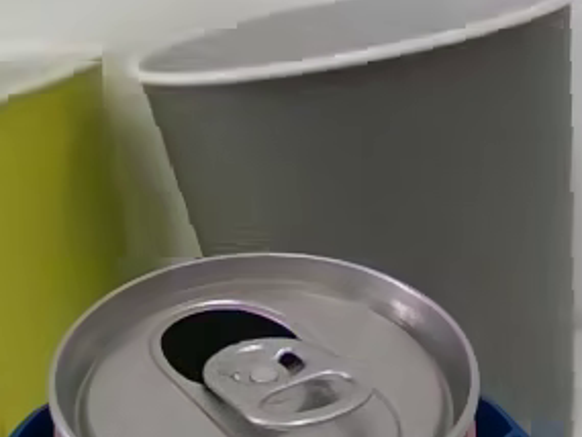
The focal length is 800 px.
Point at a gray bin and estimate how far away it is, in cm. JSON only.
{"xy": [452, 141], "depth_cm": 29.3}
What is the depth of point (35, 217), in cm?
37.5
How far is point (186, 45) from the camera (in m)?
0.464
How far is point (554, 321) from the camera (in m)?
0.345
